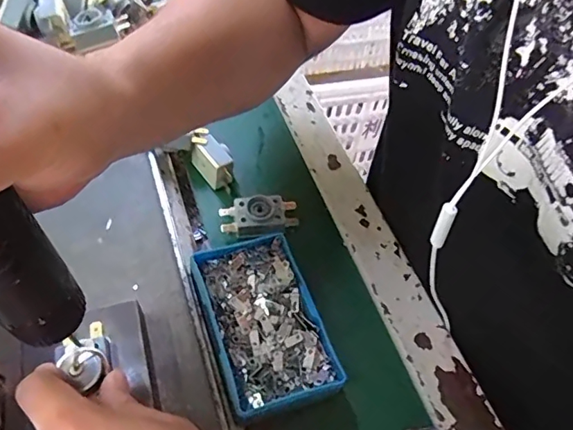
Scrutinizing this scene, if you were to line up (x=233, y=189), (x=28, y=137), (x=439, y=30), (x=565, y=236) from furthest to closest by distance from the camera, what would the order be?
(x=233, y=189), (x=439, y=30), (x=565, y=236), (x=28, y=137)

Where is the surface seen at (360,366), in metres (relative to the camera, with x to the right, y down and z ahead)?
(0.050, 0.103, 0.337)

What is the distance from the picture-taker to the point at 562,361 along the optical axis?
28.5 cm

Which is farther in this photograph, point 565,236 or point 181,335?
point 181,335

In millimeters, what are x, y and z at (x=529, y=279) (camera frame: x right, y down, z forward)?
(153, 41, 319)

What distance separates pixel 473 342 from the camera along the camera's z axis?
0.33m

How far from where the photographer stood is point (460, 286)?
35.4cm

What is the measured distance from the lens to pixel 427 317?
0.35 m

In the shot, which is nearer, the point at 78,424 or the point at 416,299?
the point at 78,424

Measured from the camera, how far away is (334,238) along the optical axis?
0.39 m

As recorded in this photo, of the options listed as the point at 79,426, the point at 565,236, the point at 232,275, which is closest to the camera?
the point at 79,426

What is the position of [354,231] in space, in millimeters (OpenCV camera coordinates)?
(53, 13, 391)

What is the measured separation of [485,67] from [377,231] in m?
0.16

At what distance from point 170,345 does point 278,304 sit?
3.10 inches

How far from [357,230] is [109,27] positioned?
265 millimetres

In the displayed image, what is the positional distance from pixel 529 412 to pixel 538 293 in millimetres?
70

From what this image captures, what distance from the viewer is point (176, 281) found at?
0.33 meters

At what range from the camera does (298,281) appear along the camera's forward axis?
0.34 metres

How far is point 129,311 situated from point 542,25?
259 millimetres

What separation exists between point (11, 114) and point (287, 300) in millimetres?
239

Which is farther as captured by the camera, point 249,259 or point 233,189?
point 233,189

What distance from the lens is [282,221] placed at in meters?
0.38

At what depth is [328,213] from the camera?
40.2 cm
